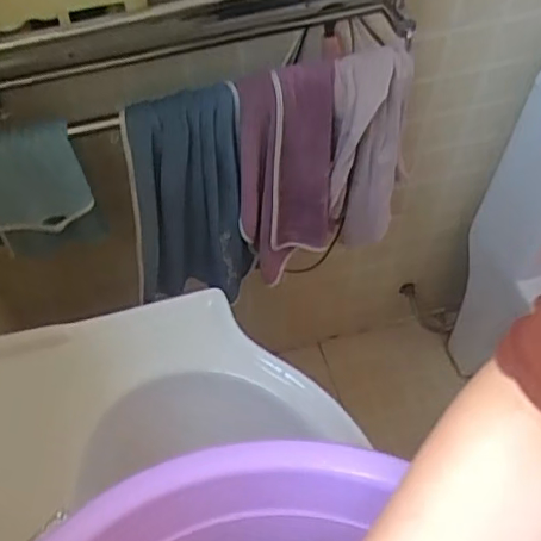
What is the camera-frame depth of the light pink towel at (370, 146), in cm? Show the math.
Edges: (374, 46), (365, 245)
True size across the view: about 27.1 cm
Size in the image = sqrt((374 - 365)^2 + (245 - 46)^2) = 199 px
Focal length: about 660 px
Distance from the camera = focal length * true size / size in the image = 660 * 27.1 / 199 = 89.9 cm
